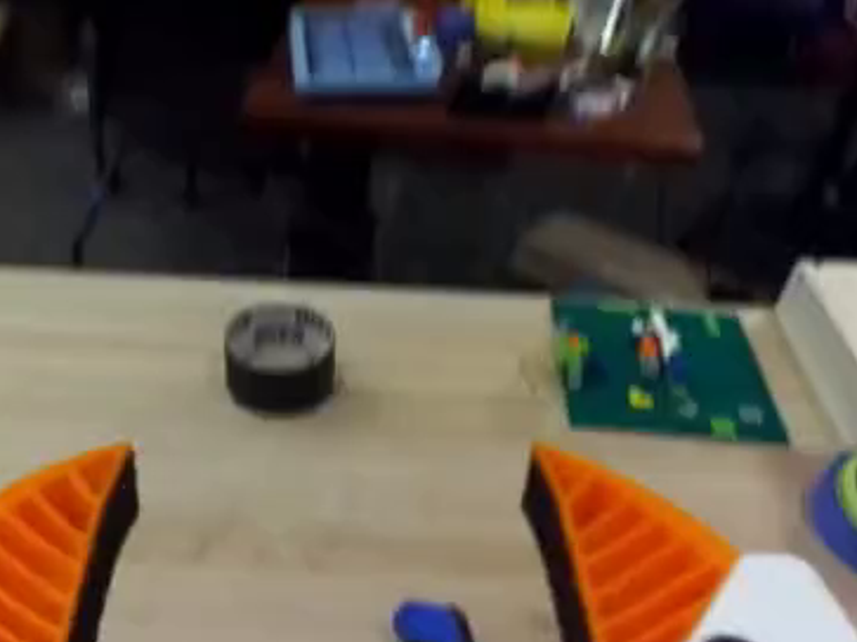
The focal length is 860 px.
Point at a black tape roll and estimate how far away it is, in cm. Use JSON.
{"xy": [282, 338], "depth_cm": 64.6}
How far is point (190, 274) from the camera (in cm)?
223.1
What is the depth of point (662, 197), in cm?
251.9
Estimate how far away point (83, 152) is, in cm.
270.4
